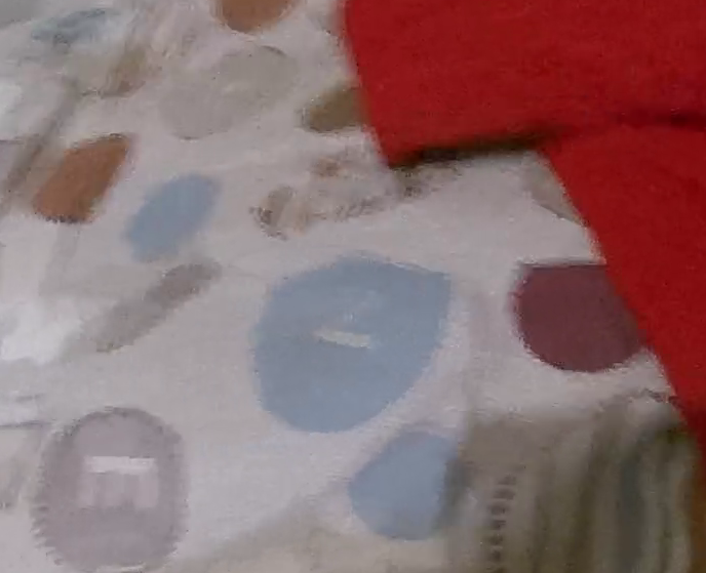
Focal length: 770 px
(1) In this picture, how far from the camera is the point at 229,410?
Solution: About 9.7 inches
(2) Checking: how far is the point at 57,412 from my camera right now?
Solution: About 10.7 inches
(3) Measure the straight-line distance from the point at 390,509 to the point at 285,363.
Solution: About 2.7 inches
(4) How far back from the lens is the point at 274,15?
Solution: About 17.0 inches
